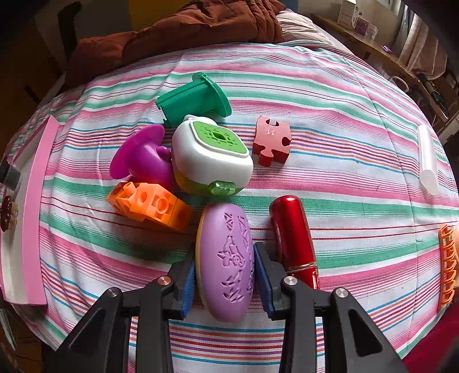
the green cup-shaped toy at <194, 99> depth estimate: 5.6 in.
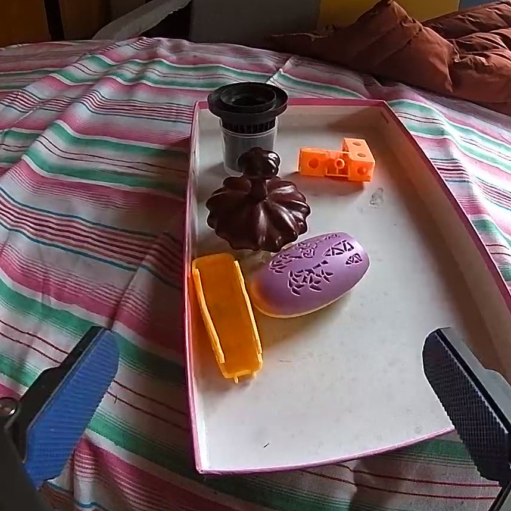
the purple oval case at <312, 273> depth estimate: 7.7 in.
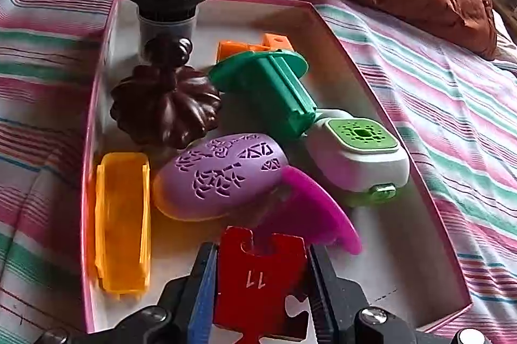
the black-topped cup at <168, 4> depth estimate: 7.2 in.
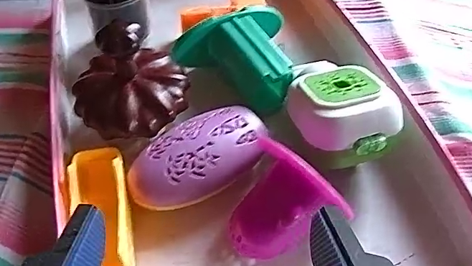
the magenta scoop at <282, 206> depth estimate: 7.1 in.
